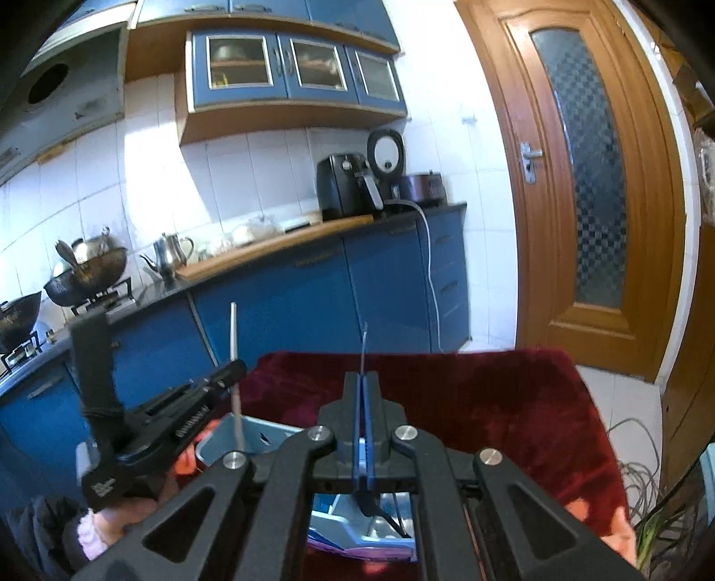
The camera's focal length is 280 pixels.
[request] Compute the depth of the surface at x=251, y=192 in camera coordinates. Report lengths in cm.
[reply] 105.9
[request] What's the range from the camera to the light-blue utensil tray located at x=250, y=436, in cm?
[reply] 22.9
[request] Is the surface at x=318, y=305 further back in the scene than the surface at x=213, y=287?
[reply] Yes.
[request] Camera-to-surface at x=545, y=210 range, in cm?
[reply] 91.7
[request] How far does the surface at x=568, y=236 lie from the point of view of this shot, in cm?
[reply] 88.5
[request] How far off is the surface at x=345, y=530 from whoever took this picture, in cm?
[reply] 12.7
